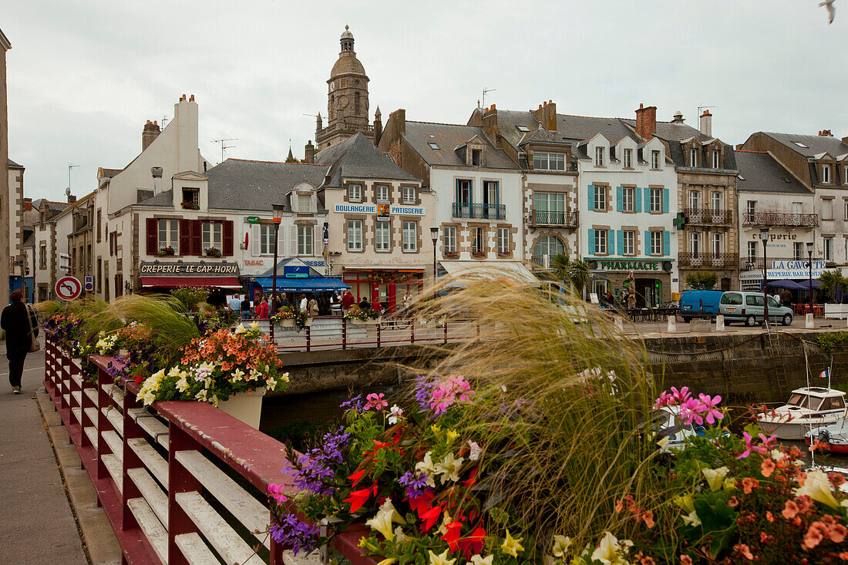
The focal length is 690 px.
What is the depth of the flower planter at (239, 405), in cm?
447.3
